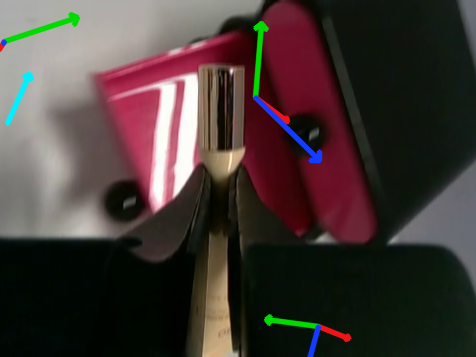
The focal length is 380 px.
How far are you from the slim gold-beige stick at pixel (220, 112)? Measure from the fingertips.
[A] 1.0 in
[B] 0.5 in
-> A
